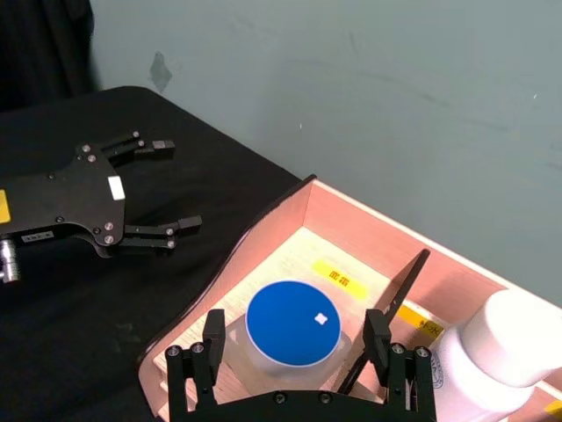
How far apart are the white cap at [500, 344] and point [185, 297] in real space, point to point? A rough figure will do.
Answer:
approx 28 cm
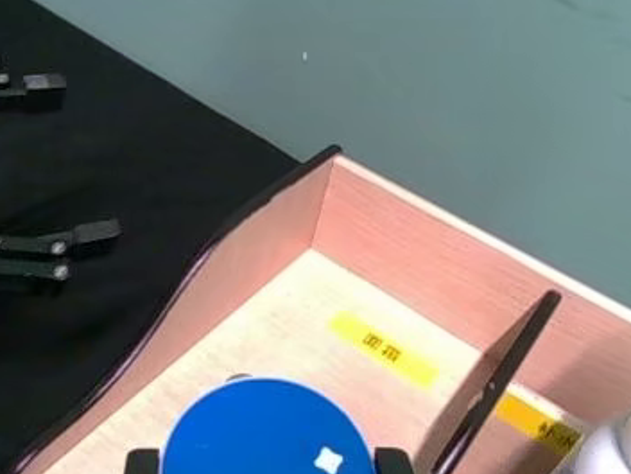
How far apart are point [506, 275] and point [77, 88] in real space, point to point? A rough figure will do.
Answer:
approx 41 cm
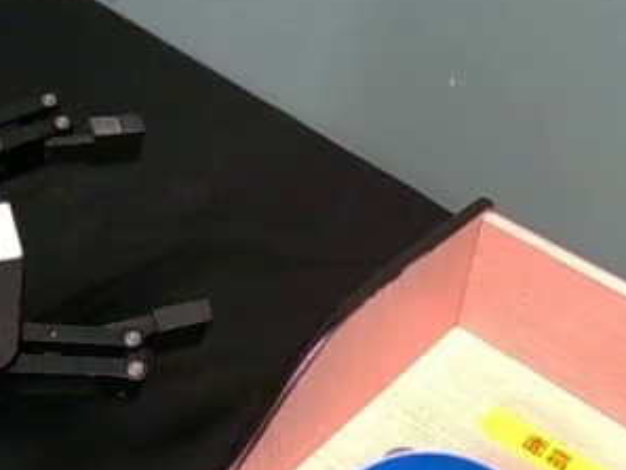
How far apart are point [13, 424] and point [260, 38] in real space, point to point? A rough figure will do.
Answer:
approx 33 cm
